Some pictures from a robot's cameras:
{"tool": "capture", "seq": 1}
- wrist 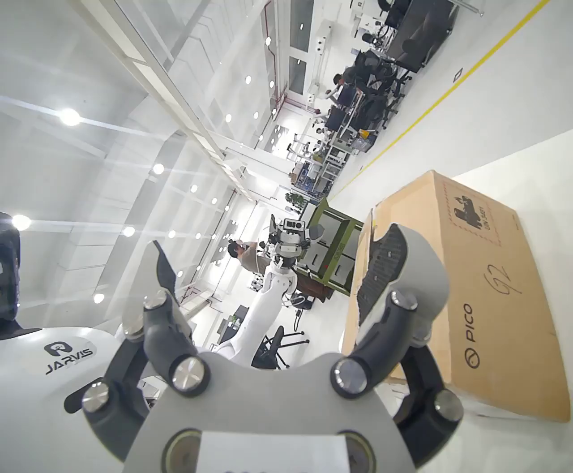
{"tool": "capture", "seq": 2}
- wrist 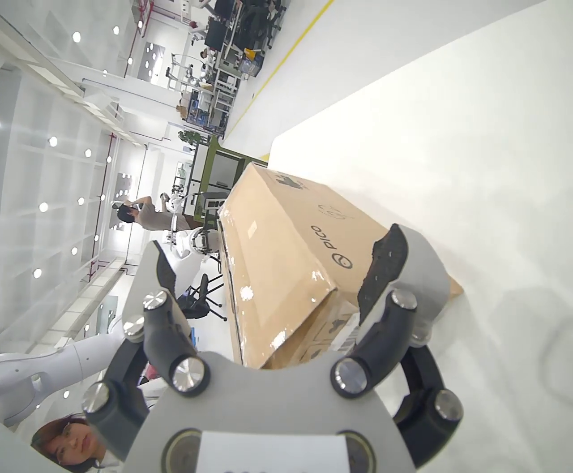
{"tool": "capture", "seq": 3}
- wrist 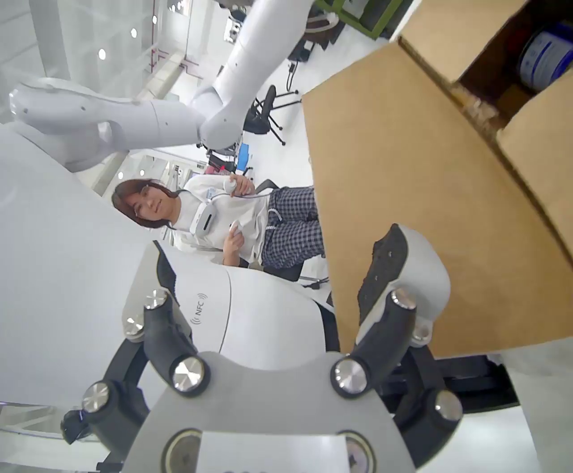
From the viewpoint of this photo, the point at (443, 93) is 17 cm away.
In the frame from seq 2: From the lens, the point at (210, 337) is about 347 cm away.
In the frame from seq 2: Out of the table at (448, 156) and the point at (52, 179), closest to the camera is the table at (448, 156).
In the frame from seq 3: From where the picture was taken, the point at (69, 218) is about 21 cm away.
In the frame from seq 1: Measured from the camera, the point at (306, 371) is 6 cm away.
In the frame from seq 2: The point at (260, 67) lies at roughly 393 cm from the camera.
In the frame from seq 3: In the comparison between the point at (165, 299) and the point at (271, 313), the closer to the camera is the point at (165, 299).
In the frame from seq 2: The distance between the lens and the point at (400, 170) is 28 cm.
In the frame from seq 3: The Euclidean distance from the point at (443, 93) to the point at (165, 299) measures 25 cm.
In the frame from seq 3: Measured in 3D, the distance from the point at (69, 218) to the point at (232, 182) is 90 cm.
